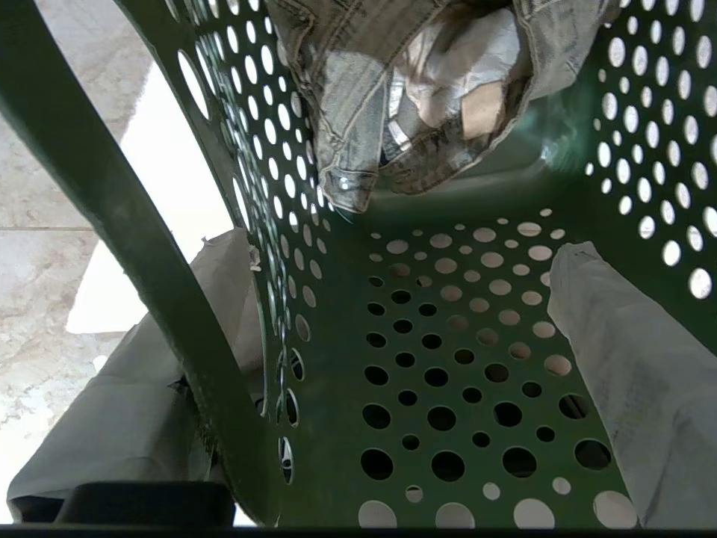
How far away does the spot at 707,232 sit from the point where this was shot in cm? Estimated at 19.6 centimeters.
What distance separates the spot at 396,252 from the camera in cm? Close to 29.3 centimeters.
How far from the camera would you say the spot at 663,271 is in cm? It's 22.2 centimeters away.
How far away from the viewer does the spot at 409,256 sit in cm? I'd estimate 29.0 centimeters.
